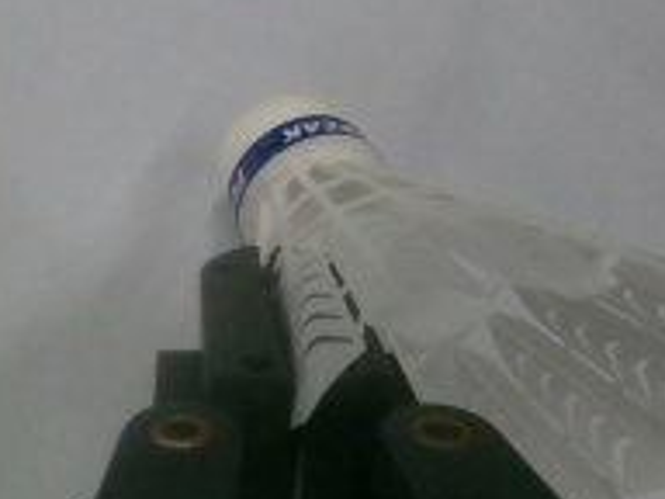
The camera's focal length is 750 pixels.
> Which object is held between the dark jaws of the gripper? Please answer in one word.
Shuttlecock
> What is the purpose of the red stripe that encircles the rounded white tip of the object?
The stripe encircling the rounded white tip is blue rather than red.
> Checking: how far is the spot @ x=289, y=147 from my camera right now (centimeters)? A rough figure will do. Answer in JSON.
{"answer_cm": 10}
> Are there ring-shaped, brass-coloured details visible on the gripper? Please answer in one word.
Yes
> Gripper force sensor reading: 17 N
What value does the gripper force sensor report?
The gripper force sensor reports 17 N.
